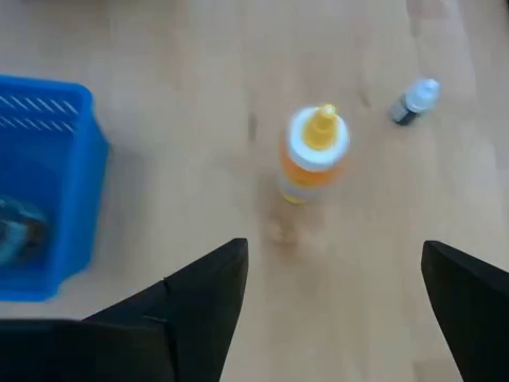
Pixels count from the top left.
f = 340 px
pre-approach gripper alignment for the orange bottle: left by 0.005 metres and up by 0.024 metres
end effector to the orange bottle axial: 0.051 metres
